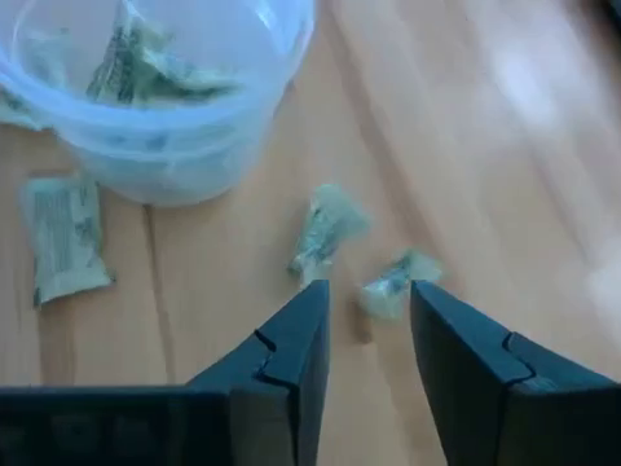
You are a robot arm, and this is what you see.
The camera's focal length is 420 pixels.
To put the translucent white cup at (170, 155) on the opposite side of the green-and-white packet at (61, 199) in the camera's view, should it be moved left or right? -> left
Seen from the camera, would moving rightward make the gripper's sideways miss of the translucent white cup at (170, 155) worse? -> yes
